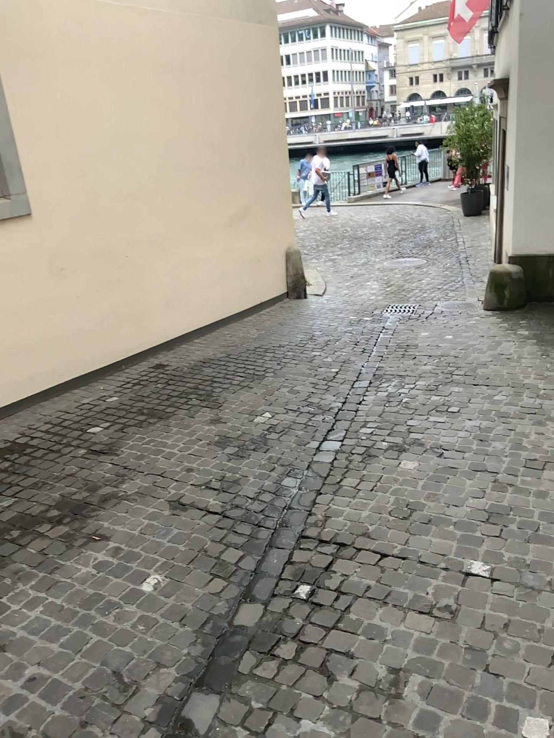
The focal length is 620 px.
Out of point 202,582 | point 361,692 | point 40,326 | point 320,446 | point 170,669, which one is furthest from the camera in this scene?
point 40,326

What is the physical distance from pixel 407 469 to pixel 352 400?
1180mm

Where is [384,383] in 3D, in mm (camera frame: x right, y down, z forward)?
(858, 179, 4895)

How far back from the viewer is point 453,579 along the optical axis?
251cm

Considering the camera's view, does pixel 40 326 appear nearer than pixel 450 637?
No

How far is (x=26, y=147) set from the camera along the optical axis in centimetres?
466

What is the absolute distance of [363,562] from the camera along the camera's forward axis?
2.69 m

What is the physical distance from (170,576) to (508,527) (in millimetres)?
1535

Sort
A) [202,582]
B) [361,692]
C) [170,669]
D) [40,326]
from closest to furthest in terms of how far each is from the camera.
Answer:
[361,692] < [170,669] < [202,582] < [40,326]

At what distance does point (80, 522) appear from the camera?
3154 millimetres

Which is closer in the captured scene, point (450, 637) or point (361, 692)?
point (361, 692)

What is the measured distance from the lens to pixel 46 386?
4.99 m

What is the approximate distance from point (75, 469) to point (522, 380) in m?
3.30

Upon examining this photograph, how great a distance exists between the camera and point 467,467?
11.3ft

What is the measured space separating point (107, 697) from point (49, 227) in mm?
3708

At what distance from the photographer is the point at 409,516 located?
300 cm

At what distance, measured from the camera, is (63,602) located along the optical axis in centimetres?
255

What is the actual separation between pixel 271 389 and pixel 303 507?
6.07ft

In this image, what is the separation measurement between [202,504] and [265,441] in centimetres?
87

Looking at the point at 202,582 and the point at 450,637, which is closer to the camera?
the point at 450,637

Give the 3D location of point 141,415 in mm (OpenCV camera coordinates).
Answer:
(-996, 402, 4570)

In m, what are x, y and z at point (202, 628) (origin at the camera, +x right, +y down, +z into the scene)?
(-0.28, 1.03, 2.37)

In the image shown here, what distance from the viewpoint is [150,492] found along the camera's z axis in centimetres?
342
